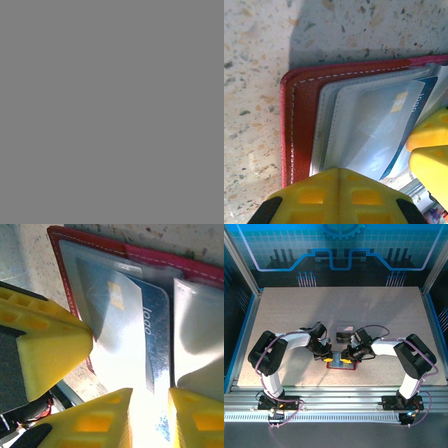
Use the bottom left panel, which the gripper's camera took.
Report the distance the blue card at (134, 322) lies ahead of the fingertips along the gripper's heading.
The approach-axis offset between the TCP and the blue card at (134, 322) is 13 millimeters.
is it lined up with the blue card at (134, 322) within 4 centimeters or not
Yep.
